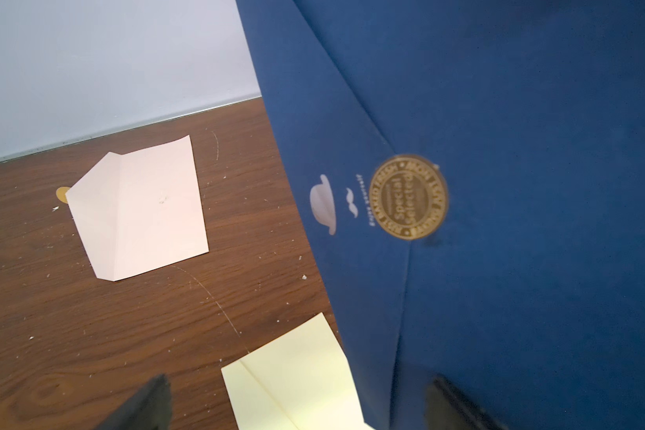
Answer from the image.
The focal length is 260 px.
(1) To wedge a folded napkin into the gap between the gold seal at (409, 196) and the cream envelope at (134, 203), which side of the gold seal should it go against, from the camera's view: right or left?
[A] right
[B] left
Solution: [B] left
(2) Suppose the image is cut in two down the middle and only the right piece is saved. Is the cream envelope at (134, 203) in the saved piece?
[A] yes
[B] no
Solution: [B] no
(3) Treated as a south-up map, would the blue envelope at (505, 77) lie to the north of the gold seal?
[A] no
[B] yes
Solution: [A] no
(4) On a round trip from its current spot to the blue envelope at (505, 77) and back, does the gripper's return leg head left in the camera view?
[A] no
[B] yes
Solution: [B] yes
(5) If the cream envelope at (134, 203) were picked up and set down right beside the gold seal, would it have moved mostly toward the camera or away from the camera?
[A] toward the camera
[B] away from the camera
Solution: [A] toward the camera
